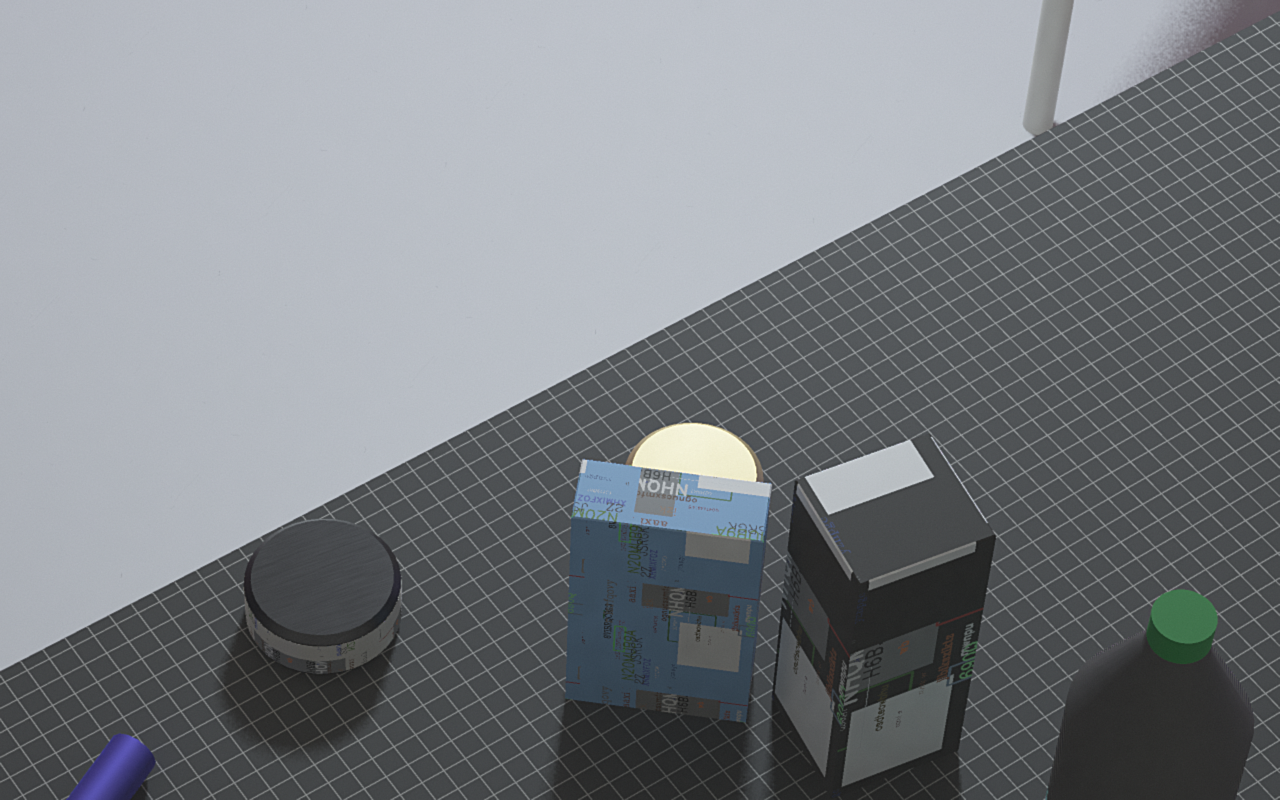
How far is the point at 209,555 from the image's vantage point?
125.79 inches

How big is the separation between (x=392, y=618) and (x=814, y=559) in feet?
0.86

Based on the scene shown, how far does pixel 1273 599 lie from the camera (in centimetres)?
212.3

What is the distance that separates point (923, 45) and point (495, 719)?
1659mm

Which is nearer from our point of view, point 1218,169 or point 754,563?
point 754,563

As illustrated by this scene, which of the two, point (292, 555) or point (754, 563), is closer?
point (754, 563)

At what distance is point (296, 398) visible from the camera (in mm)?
3304

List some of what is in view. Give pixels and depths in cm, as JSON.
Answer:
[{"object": "can", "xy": [323, 596], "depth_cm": 205.9}]

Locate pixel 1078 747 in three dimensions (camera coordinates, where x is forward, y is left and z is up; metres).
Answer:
(1.776, -0.203, -0.161)

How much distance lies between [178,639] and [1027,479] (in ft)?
1.59

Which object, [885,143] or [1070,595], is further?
[885,143]

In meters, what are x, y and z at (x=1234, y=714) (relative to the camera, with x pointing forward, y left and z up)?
(1.766, -0.274, -0.145)

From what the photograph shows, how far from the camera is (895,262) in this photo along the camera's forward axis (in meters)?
2.27

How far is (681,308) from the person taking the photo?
3383mm

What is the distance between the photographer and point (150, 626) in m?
2.09

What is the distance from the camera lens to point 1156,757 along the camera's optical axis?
175.5cm

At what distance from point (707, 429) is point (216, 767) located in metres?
0.32

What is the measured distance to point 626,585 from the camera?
6.488ft
